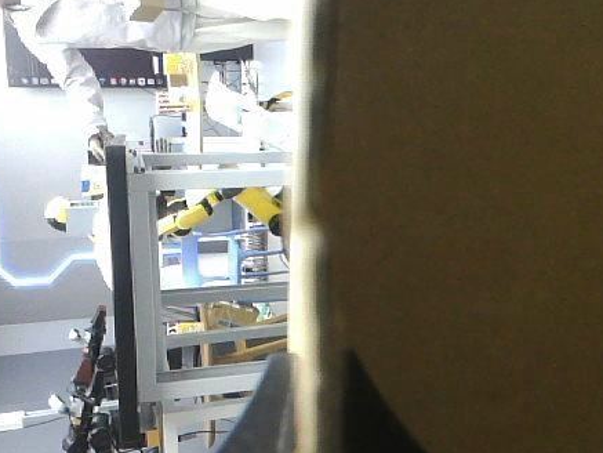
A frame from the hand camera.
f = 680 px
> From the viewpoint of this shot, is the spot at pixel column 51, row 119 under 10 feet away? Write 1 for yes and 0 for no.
0
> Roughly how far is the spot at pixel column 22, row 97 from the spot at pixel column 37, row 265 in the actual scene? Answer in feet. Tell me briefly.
About 4.1 feet, straight-line.
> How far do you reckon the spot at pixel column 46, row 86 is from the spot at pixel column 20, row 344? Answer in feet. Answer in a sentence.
It's about 6.3 feet.
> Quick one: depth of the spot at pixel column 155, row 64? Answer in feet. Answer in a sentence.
It's about 14.8 feet away.
